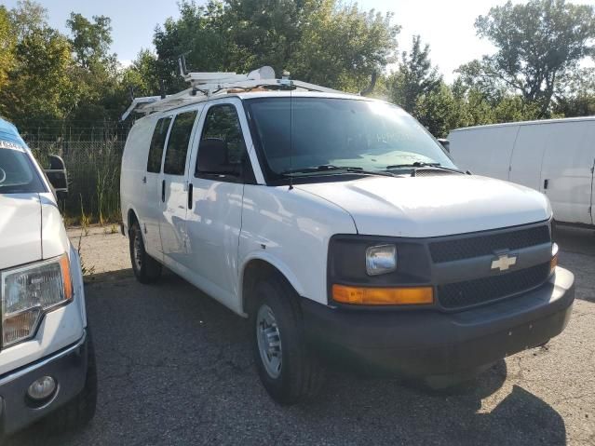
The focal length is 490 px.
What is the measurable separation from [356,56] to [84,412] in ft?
81.8

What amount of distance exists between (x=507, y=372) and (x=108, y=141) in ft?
37.1

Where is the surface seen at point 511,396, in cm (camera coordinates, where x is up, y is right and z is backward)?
(-113, 140, -321)

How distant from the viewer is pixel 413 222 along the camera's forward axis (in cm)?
248

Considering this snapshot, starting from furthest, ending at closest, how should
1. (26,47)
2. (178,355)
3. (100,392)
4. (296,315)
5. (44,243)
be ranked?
(26,47) → (178,355) → (100,392) → (296,315) → (44,243)

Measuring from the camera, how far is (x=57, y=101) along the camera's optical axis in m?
28.2

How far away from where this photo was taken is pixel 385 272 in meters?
2.51

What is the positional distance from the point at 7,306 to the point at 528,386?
10.4 ft

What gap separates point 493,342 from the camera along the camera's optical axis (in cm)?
254

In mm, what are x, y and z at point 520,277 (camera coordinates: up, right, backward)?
(-321, 1307, -2878)

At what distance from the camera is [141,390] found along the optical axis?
338cm

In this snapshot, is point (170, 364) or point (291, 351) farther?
point (170, 364)

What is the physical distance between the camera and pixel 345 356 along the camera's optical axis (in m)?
2.50

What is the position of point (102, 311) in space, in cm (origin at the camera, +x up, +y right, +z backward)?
(-92, -203, -512)

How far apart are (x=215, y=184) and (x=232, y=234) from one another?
1.62 ft

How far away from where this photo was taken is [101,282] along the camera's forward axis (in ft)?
20.5

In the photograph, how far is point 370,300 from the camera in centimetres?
249

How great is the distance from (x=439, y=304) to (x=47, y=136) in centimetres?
1260

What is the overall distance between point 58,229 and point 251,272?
1233 mm

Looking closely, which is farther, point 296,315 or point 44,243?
point 296,315

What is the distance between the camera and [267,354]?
3233 mm

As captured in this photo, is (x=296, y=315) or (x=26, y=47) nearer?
(x=296, y=315)

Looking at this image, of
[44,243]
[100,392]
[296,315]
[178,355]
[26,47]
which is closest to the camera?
[44,243]
